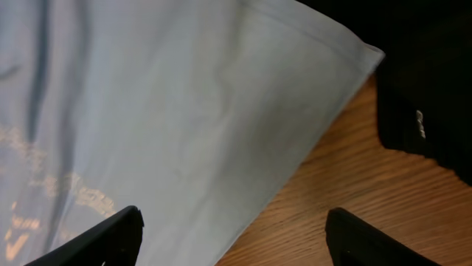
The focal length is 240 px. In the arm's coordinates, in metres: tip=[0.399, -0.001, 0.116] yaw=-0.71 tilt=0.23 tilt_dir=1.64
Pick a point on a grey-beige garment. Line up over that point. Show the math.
Grey-beige garment: pixel (174, 98)
Where the gripper would land: (256, 137)
Offset right in the image: about -0.072 m
Offset up in the image: about 0.032 m
Image right, in the arm's axes = (cos(yaw), sin(yaw)) = (cos(-0.71), sin(-0.71)) = (0.758, -0.652)
Image up, in the arm's axes = (-sin(yaw), cos(yaw)) = (0.652, 0.758)
Move = offset right * image right + offset up * image up = -0.072 * (0.758, -0.652) + 0.032 * (0.652, 0.758) = (-0.034, 0.071) m
Goal = tip + move = (0.399, -0.001) + (-0.034, 0.071) = (0.365, 0.070) m
Length of the move = sqrt((-0.034)^2 + 0.071^2) = 0.079 m
Lined up already (within 0.02 m)? 0.079 >= 0.02, so no
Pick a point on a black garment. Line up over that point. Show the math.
Black garment: pixel (418, 29)
Where the gripper would land: (256, 137)
Offset right in the image: about 0.095 m
Offset up in the image: about 0.081 m
Image right, in the arm's axes = (cos(yaw), sin(yaw)) = (cos(-0.71), sin(-0.71)) = (0.758, -0.652)
Image up, in the arm's axes = (-sin(yaw), cos(yaw)) = (0.652, 0.758)
Move = offset right * image right + offset up * image up = 0.095 * (0.758, -0.652) + 0.081 * (0.652, 0.758) = (0.125, -0.001) m
Goal = tip + move = (0.399, -0.001) + (0.125, -0.001) = (0.524, -0.002) m
Length of the move = sqrt(0.125^2 + (-0.001)^2) = 0.125 m
Lined up already (within 0.02 m)? 0.125 >= 0.02, so no
